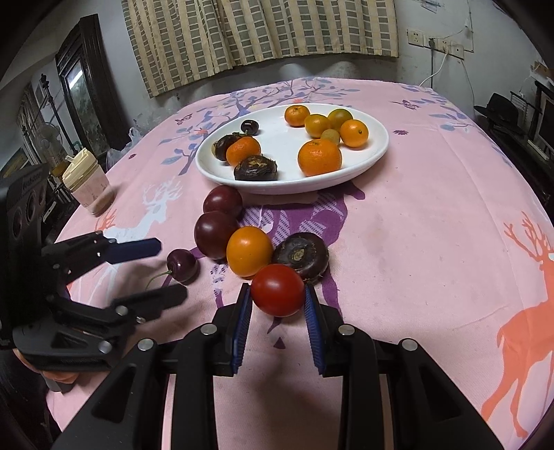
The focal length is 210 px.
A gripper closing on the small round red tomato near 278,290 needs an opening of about 3cm.
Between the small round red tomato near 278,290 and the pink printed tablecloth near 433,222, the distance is 16cm.
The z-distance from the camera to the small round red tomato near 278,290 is 11cm.
